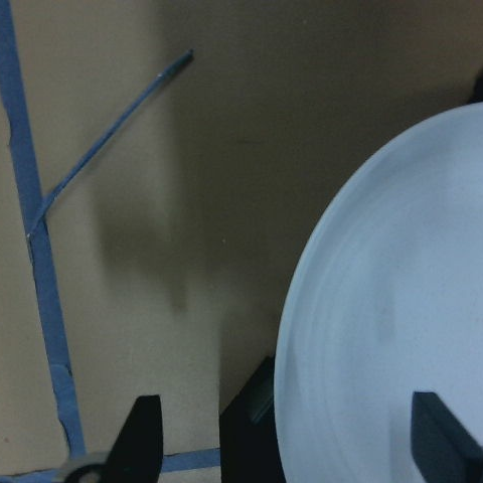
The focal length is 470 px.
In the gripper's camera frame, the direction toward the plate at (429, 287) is up.
